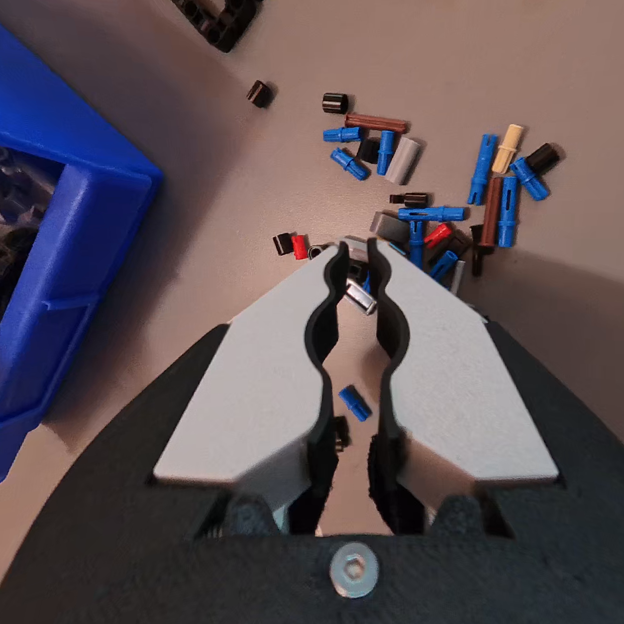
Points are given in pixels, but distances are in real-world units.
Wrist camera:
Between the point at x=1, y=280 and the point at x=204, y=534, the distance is 22.4cm.
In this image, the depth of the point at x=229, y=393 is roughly 8.1cm.
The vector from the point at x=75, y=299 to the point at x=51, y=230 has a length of 3.4cm.
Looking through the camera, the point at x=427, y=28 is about 13.5cm away.
